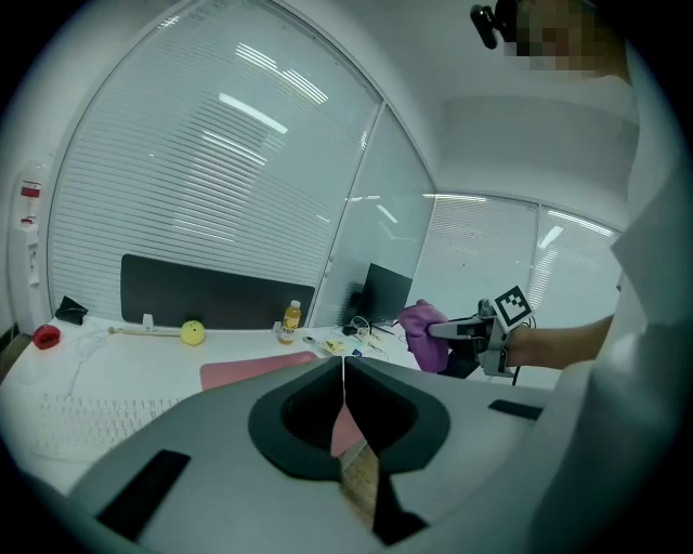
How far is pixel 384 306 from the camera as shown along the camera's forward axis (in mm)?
1115

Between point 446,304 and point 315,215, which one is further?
point 446,304

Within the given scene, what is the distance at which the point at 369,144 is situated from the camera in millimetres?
833

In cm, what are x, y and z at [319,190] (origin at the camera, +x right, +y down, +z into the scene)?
(-11.3, -42.2, 72.4)

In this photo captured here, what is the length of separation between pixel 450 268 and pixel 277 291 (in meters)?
1.65

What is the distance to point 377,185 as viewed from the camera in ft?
3.22

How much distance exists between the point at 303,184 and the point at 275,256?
346 millimetres

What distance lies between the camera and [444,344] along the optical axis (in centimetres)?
28.5

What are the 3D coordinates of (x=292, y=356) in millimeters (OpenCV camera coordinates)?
(-200, 307, 595)

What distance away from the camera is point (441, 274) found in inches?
62.57

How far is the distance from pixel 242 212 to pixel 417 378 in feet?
2.24

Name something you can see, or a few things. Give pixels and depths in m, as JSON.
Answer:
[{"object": "cloth", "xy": [423, 338], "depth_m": 0.298}]

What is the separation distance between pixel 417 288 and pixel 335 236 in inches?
50.07

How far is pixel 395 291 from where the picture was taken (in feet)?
3.84

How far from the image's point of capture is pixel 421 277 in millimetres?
1720

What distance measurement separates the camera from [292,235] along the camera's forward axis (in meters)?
0.70

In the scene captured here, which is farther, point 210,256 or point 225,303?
point 225,303

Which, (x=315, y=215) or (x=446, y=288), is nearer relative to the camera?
(x=315, y=215)
